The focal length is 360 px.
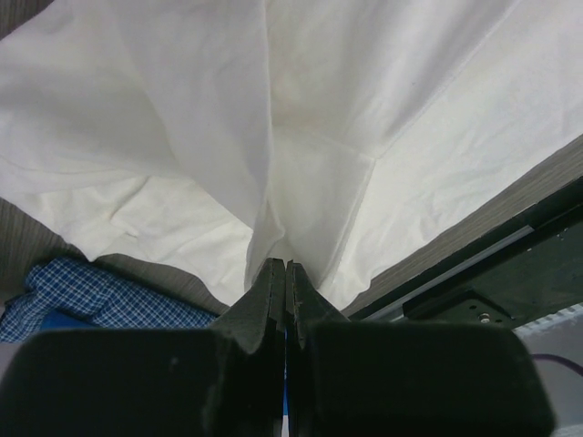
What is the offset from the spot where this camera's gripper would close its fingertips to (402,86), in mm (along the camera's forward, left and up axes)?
(32, -59, 87)

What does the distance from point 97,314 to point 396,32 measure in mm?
312

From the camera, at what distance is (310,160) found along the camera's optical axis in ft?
0.619

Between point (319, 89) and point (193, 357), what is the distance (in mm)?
186

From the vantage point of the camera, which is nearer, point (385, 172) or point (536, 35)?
point (536, 35)

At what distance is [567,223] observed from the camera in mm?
271

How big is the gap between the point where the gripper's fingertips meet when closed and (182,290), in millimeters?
233

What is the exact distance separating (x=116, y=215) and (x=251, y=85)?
0.521ft

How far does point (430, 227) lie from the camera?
0.261m

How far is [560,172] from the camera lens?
0.763ft

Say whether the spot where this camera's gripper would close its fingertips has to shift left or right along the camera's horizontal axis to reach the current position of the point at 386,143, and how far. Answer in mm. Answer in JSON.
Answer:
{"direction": "right", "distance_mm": 57}

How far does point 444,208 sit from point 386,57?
118 millimetres

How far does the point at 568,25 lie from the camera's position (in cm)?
16.8

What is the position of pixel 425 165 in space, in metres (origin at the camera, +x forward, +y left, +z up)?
(0.225, -0.084, 0.035)

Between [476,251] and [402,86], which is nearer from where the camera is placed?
[402,86]

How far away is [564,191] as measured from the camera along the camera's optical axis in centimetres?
26.2

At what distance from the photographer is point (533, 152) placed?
0.213m

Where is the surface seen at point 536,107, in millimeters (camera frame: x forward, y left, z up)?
(195, -135, 62)

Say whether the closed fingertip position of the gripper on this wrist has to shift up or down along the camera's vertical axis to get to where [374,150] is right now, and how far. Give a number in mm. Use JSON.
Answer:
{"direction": "up", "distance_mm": 58}

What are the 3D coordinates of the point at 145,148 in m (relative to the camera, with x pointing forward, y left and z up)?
(0.203, 0.084, 0.041)

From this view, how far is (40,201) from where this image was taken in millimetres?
255

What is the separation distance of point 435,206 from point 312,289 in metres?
0.174

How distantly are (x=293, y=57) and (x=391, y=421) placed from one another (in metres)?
0.189

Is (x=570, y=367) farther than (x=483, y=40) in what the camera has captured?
Yes

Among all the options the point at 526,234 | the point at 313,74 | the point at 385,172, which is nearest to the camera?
the point at 313,74

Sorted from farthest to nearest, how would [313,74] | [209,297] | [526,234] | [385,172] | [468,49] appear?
1. [209,297]
2. [526,234]
3. [385,172]
4. [313,74]
5. [468,49]

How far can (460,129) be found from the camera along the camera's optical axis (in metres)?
0.207
